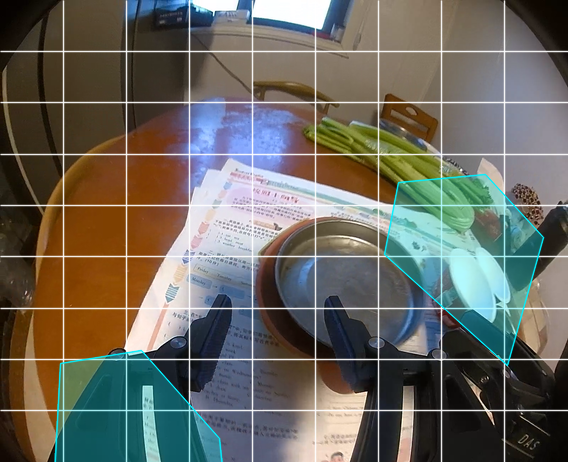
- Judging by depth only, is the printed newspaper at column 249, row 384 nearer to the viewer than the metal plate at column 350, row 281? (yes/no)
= yes
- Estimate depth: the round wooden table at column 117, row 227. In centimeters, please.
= 19.5
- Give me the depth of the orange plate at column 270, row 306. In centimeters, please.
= 14.9
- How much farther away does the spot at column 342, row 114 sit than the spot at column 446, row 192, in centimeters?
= 84.2
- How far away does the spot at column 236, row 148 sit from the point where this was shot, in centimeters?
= 34.0
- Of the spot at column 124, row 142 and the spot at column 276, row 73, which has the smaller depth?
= spot at column 124, row 142
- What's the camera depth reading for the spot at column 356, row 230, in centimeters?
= 20.8
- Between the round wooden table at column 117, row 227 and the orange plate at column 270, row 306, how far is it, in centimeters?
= 19.0
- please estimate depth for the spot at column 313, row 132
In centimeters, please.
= 42.2
